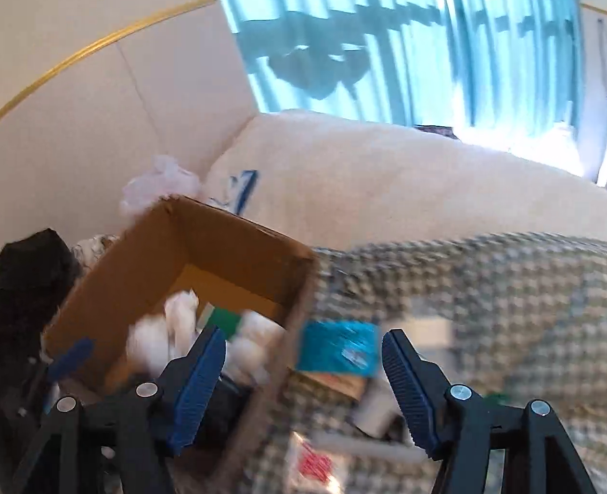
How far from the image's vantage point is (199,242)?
0.383 metres

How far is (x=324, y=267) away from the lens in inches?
15.73

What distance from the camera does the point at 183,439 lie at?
0.062 metres

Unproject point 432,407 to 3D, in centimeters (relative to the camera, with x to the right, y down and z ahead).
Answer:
(3.4, 4.2, 6.5)

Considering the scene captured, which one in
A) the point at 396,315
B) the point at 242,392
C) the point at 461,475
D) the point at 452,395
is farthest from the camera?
the point at 396,315

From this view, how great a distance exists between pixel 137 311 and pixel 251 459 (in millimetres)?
243

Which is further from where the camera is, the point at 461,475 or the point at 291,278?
the point at 291,278

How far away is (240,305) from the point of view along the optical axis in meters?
0.381

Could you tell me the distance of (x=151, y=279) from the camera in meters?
0.369

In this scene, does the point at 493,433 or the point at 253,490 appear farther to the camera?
the point at 253,490

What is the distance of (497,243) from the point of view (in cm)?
30.5

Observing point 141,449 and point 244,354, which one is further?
point 244,354

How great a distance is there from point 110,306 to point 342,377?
0.298 m

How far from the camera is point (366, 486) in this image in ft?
0.753

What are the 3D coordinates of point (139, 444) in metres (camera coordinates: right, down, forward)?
(-0.037, 0.044, 0.048)

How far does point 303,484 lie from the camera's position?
24.6 cm

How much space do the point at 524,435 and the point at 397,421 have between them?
251 millimetres

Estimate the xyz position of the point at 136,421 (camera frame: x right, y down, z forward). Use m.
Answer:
(-0.041, 0.042, 0.055)

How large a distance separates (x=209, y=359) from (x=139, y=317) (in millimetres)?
339

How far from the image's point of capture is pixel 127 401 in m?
0.062

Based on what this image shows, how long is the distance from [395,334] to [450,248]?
286mm

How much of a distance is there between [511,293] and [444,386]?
27.5 centimetres

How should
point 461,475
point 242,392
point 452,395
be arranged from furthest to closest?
point 242,392, point 452,395, point 461,475
